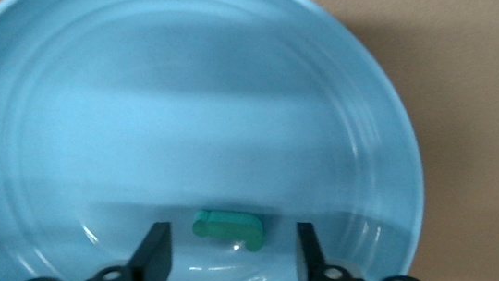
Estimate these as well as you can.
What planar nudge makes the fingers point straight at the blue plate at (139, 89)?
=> 3.8 cm to the left and 7.0 cm up.
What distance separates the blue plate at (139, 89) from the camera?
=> 15.1 cm or so.
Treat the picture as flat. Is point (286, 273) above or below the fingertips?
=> Point (286, 273) appears below the fingertips in the picture.
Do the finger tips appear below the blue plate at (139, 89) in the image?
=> Yes.
